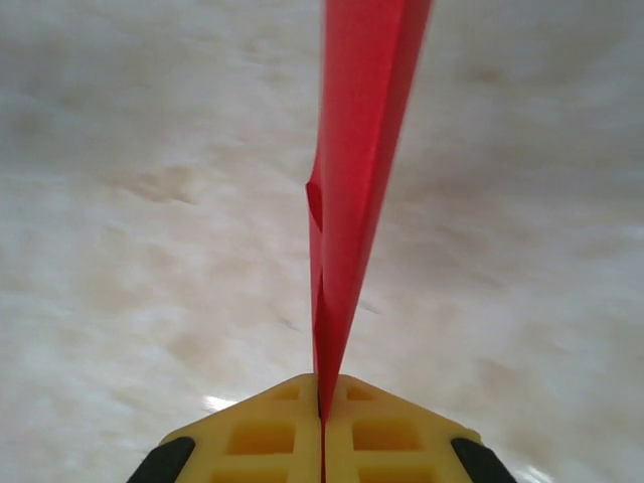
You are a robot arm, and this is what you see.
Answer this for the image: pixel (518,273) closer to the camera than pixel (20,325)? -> yes
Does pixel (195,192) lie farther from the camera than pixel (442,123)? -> yes
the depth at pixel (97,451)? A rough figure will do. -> 0.29 meters
